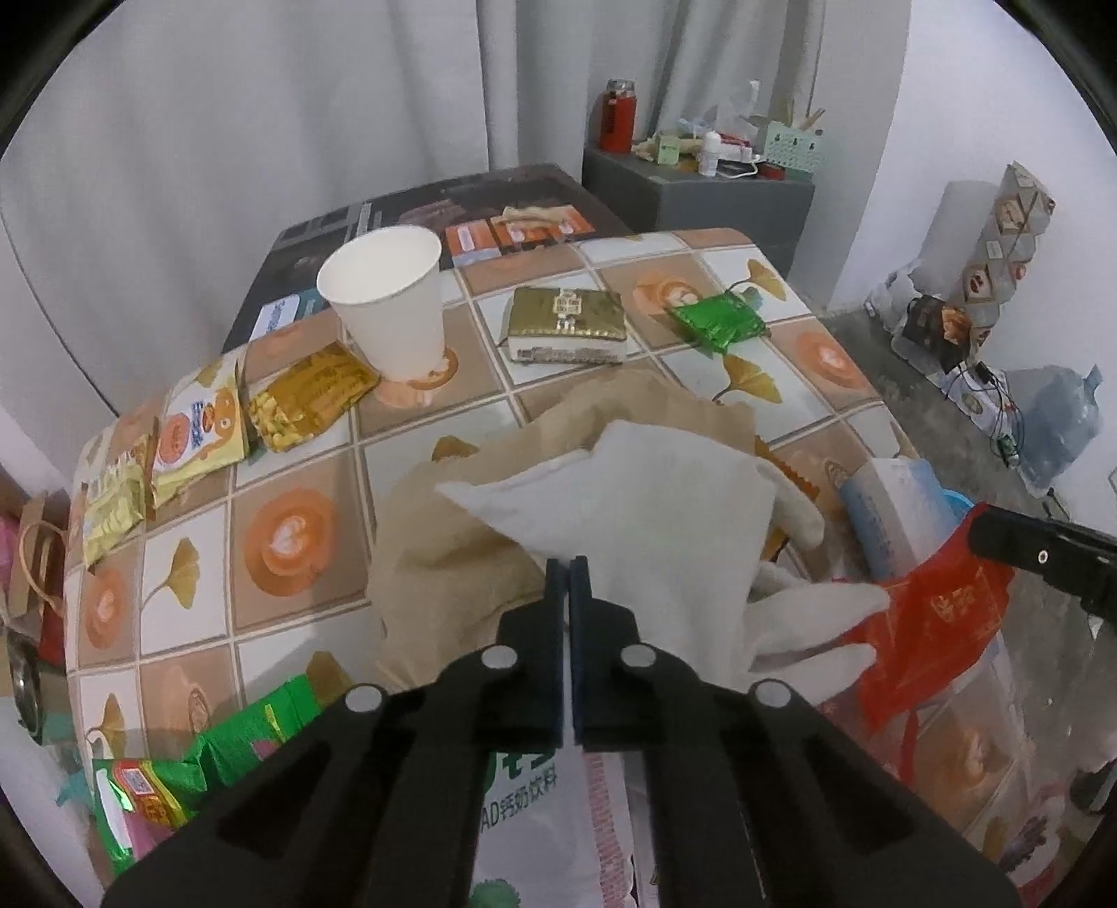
Who's closer to the camera, the crumpled white tissue at pixel column 648, row 510 or the gold packet at pixel column 564, row 323? Answer: The crumpled white tissue.
camera to the table at pixel column 294, row 489 distance pls
Measure in cm. Answer: 22.4 centimetres.
So how long's the gold packet at pixel column 564, row 323? Measure in cm. Answer: 7.6 centimetres.
Which is at a greater distance from the camera, the white paper cup at pixel column 387, row 302 or the green packet at pixel column 717, row 320? Answer: The green packet.
